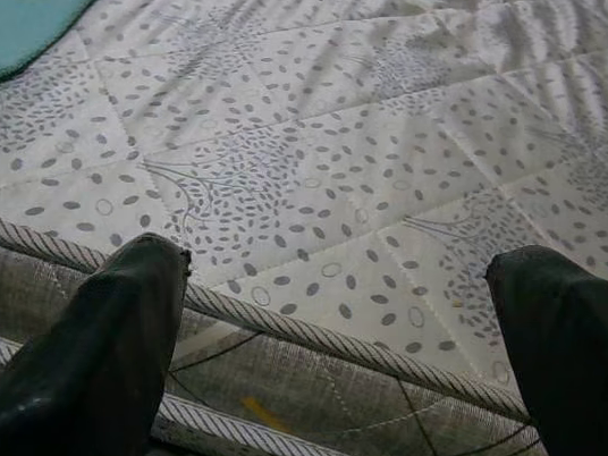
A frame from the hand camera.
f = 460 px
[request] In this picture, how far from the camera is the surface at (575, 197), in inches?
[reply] It's about 12.4 in away.
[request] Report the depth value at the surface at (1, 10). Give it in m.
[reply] Roughly 0.326 m.
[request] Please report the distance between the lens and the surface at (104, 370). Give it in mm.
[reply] Roughly 61 mm.
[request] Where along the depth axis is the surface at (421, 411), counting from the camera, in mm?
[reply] The depth is 219 mm.
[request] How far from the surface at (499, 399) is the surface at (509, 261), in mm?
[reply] Roughly 157 mm.
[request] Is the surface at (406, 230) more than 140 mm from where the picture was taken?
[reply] yes
